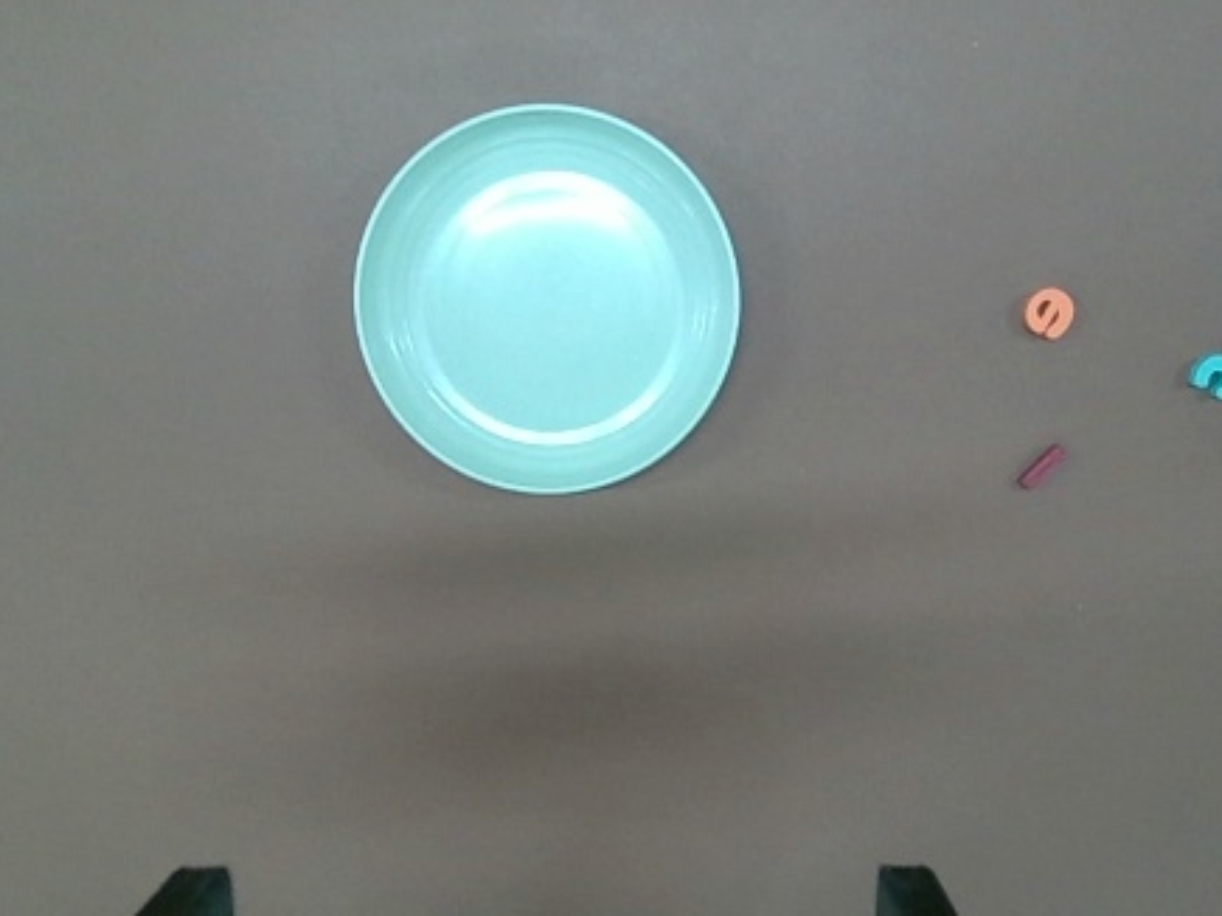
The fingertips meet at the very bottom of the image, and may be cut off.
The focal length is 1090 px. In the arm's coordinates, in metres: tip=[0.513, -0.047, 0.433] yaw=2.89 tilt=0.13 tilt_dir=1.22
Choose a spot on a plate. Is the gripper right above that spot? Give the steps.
Plate: pixel (546, 268)
Spot straight below the gripper: (616, 422)
Error right in the picture ≈ -0.034 m
Error up in the picture ≈ 0.082 m
Picture right, in the arm's axes = (cos(yaw), sin(yaw)) = (cos(2.89), sin(2.89)) = (-0.969, 0.249)
Picture up, in the arm's axes = (-sin(yaw), cos(yaw)) = (-0.249, -0.969)
Move = error right × picture right + error up × picture up = -0.034 × (-0.969, 0.249) + 0.082 × (-0.249, -0.969) = (0.013, -0.088) m
New position = tip + move = (0.513, -0.047) + (0.013, -0.088) = (0.526, -0.135) m
Distance to move = √(0.013² + (-0.088)²) = 0.089 m
Lined up (within 0.02 m)? 0.089 ≥ 0.02, so no
